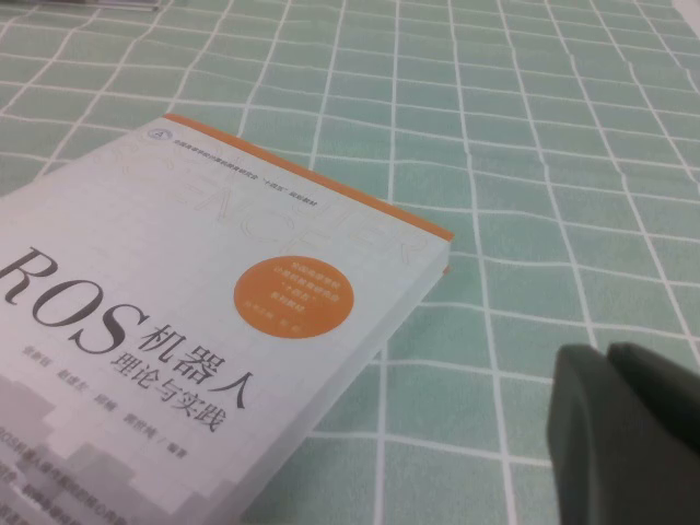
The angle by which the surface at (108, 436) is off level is 1°.
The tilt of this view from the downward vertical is 49°.
